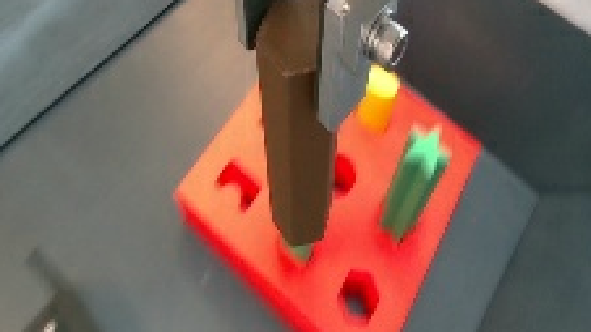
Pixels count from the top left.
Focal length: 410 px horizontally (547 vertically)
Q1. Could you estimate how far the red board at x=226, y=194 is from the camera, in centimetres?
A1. 40.8cm

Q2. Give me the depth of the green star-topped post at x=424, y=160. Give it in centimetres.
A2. 31.0cm

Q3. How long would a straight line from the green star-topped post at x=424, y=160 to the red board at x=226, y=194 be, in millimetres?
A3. 193mm

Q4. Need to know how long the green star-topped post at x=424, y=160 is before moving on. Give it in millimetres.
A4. 93mm

